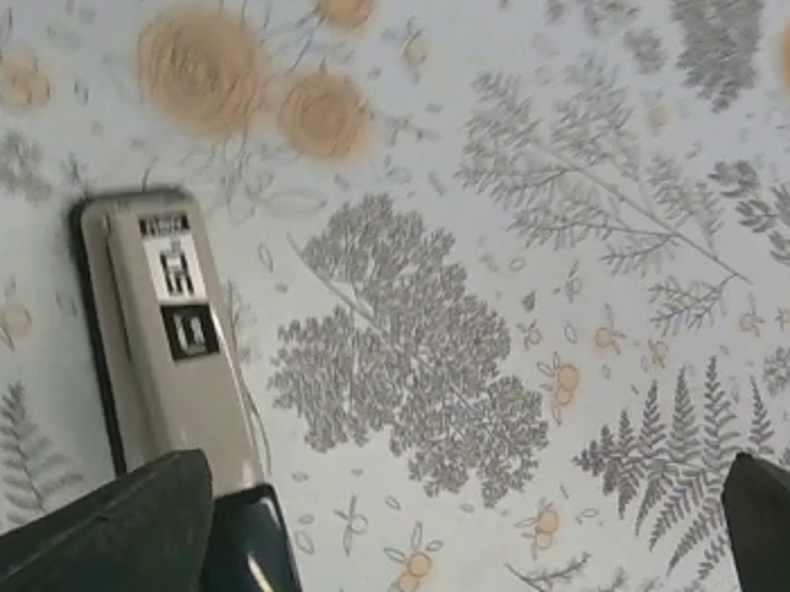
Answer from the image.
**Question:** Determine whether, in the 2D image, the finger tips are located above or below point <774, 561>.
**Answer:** above

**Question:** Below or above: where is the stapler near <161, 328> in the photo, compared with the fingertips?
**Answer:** above

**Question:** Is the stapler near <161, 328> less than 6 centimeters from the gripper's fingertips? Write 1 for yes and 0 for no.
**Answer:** 0

